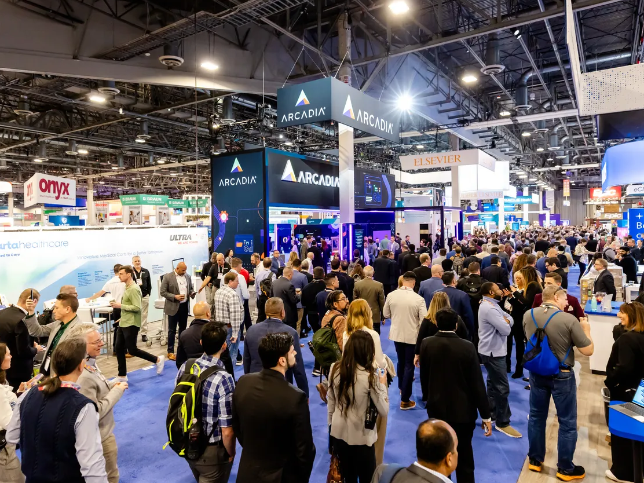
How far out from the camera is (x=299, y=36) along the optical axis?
9.23 meters

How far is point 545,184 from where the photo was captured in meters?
33.2

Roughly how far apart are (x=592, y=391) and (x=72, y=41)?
10.1 m

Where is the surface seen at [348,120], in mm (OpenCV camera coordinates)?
(391, -1834, 6327)

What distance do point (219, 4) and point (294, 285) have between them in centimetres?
539

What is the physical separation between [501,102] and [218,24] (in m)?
10.7

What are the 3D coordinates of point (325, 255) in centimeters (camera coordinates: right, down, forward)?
(9, 41, 1201)

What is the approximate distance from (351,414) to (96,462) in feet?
4.48

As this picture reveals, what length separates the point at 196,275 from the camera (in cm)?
908

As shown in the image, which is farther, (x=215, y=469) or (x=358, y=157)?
(x=358, y=157)

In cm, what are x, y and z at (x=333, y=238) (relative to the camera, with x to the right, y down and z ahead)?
(39, -12, 1519)

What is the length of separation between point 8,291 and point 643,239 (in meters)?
16.2

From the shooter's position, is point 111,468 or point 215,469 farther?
point 111,468

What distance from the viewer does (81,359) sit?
2027 millimetres

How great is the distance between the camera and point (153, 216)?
17.4 m

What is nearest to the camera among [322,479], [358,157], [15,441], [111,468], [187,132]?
[15,441]

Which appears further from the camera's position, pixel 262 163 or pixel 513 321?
pixel 262 163

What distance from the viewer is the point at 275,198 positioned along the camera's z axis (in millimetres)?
9698

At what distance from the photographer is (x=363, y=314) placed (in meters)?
3.18

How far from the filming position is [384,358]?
117 inches

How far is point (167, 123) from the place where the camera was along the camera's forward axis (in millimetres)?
13473

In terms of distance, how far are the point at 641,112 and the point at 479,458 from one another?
7.28 m

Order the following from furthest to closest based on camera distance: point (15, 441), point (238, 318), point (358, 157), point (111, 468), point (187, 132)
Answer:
1. point (358, 157)
2. point (187, 132)
3. point (238, 318)
4. point (111, 468)
5. point (15, 441)
